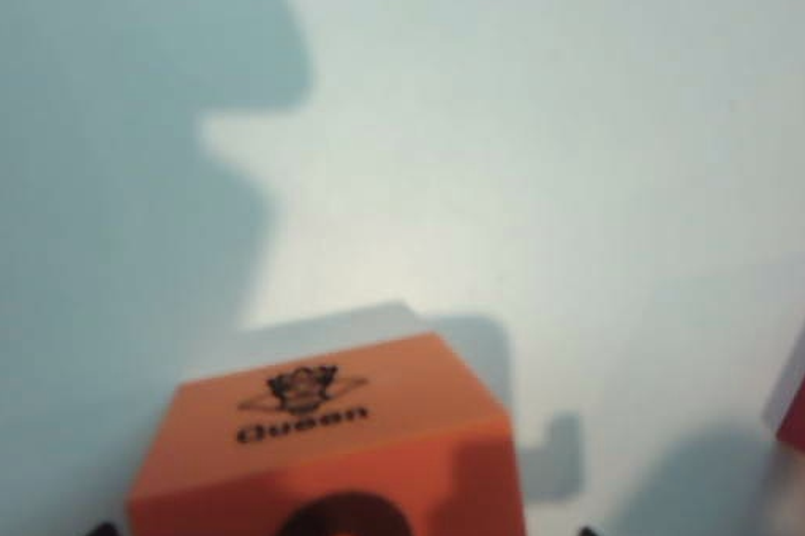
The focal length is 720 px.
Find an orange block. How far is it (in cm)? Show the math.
Position in the image: (329, 497)
Edges: (134, 534), (515, 483)
Span in pixels = sqrt((515 - 134)^2 + (534 - 483)^2) = 384 px
True span: about 4.7 cm
Depth = focal length * true span / span in pixels = 720 * 4.7 / 384 = 8.8 cm
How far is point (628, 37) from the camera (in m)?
0.14
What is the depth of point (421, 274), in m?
0.14
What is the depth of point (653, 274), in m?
0.15
